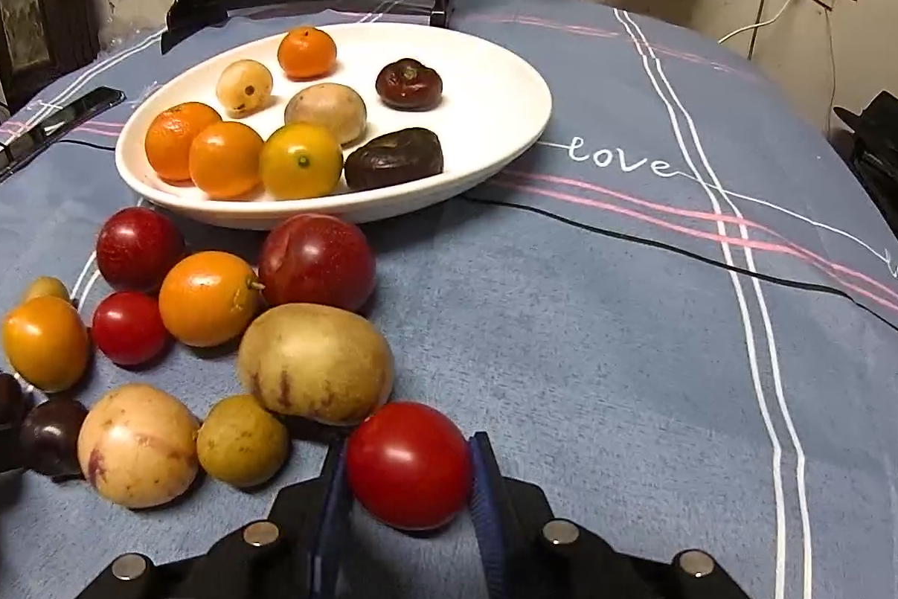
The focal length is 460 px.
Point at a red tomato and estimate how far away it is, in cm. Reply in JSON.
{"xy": [408, 465], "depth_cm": 10.0}
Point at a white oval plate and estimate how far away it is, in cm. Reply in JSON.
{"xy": [494, 69], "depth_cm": 26.6}
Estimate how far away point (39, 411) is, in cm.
11.7
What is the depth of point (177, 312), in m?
0.143
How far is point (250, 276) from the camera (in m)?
0.149
